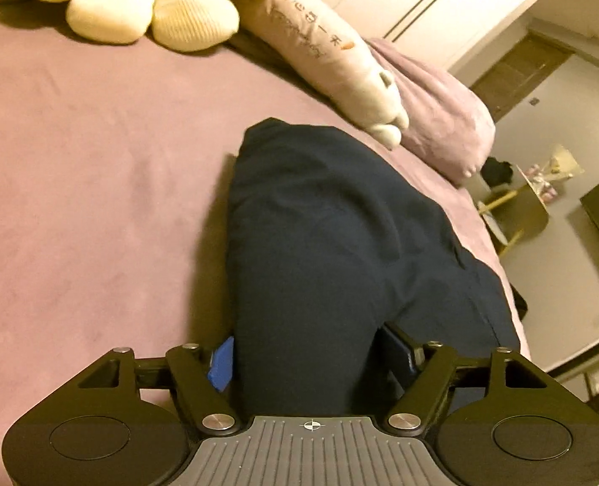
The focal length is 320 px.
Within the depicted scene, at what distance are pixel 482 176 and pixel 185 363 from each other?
8.629 feet

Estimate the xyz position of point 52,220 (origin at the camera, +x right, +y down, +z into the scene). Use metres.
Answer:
(-0.175, -0.018, 0.172)

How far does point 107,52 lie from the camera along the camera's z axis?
315mm

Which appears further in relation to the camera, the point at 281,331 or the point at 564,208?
the point at 564,208

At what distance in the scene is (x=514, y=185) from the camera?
202.1 cm

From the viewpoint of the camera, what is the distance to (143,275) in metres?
0.197

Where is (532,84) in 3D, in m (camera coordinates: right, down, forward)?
(2.364, -1.677, 2.275)

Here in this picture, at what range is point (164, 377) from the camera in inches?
3.38

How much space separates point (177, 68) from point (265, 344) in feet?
1.406

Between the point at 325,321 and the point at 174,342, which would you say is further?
the point at 174,342

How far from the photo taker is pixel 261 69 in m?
0.543

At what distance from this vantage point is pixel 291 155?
202 millimetres

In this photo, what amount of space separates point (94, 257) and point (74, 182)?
0.072m

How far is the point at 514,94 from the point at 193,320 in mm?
3630

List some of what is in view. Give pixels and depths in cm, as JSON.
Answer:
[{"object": "bed", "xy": [78, 195], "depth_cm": 19.7}, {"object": "long pink-and-white plush", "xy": [331, 55], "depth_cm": 53.0}, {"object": "dark navy garment", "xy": [322, 245], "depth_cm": 15.8}, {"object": "mauve pillow", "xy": [441, 110], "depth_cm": 72.1}, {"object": "cream plush", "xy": [149, 13], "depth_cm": 36.1}]

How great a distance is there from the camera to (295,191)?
18.2 centimetres

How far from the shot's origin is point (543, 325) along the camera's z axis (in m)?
1.506

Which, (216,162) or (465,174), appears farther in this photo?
(465,174)
